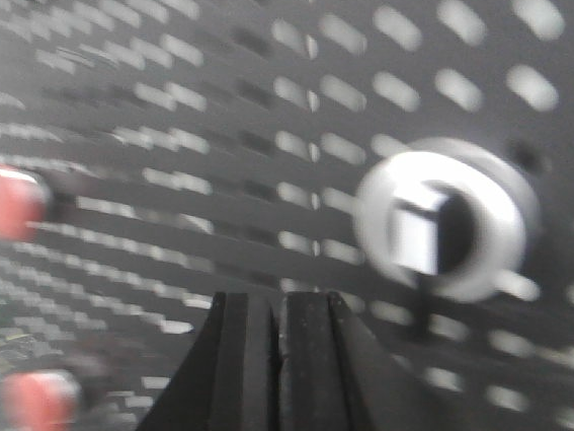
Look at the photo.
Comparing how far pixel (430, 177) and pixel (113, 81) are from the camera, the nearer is pixel (430, 177).
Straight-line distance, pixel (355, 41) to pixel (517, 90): 4.6 centimetres.
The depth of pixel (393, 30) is 13.8 centimetres.
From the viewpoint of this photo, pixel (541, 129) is 12.8 centimetres away.
